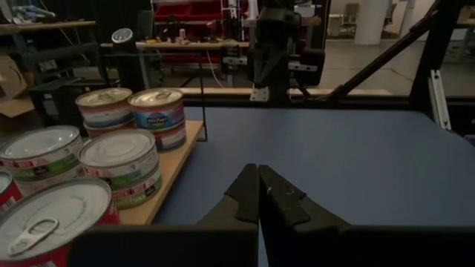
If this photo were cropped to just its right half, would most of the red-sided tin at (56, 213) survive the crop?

No.

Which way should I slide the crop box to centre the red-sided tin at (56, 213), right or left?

Left.

